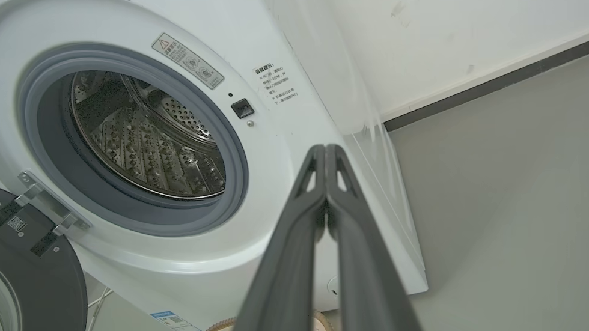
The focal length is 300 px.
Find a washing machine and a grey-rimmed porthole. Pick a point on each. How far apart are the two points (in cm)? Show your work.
Washing machine: at (143, 109), depth ~ 81.5 cm
Grey-rimmed porthole: at (135, 145), depth ~ 74.6 cm
Offset across the image ~ 10.1 cm
Depth offset = 81.5 - 74.6 = 6.9 cm
Straight-line distance = sqrt(offset across the image**2 + depth offset**2) = sqrt(10.1**2 + 6.9**2) = 12.2 cm
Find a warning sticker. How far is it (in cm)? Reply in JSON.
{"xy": [164, 45], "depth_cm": 33.9}
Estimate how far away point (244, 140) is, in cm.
40.5
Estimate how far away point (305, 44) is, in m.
0.37
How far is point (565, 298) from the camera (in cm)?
45.0
